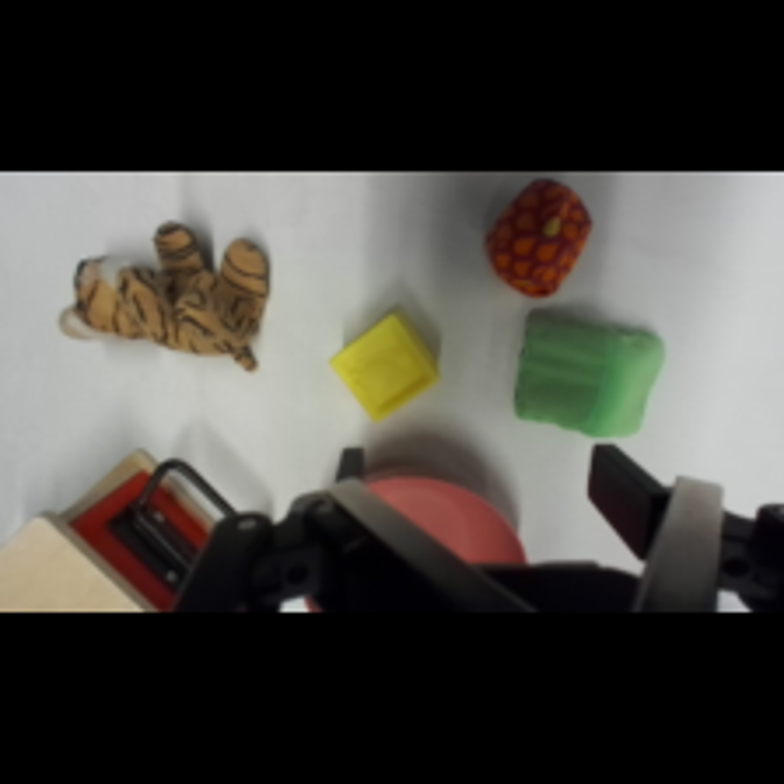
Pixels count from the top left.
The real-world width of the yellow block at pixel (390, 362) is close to six centimetres.
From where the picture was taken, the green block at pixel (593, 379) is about twenty-nine centimetres away.
